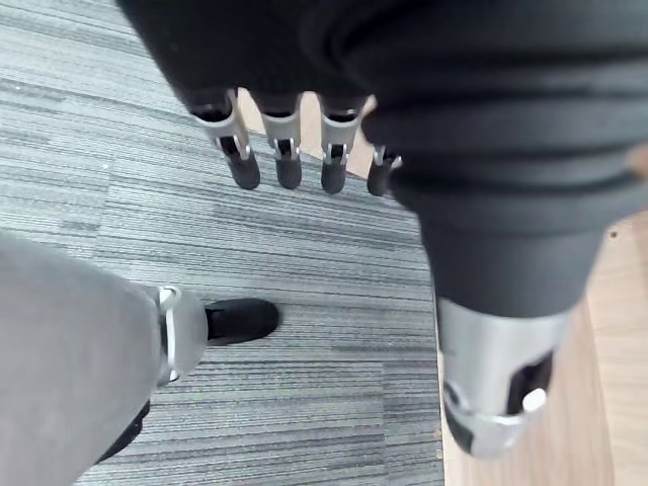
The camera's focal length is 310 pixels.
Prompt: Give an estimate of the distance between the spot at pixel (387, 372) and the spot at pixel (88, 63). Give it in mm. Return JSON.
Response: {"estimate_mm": 730}

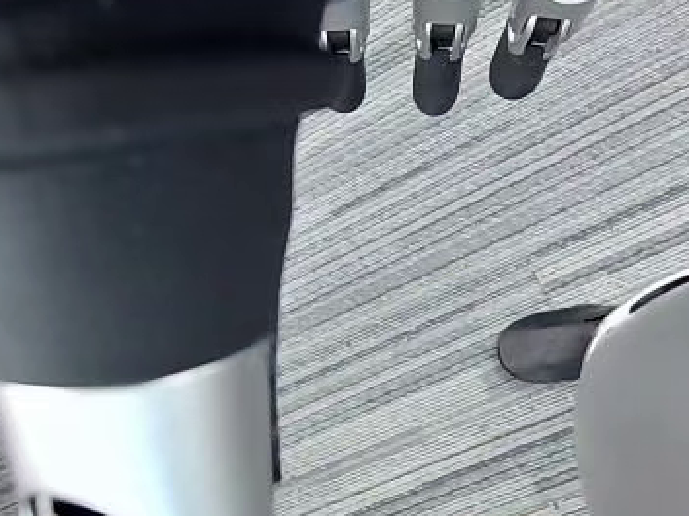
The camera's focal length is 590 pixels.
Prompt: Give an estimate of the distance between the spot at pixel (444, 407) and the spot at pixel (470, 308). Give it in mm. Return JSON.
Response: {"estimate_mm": 107}

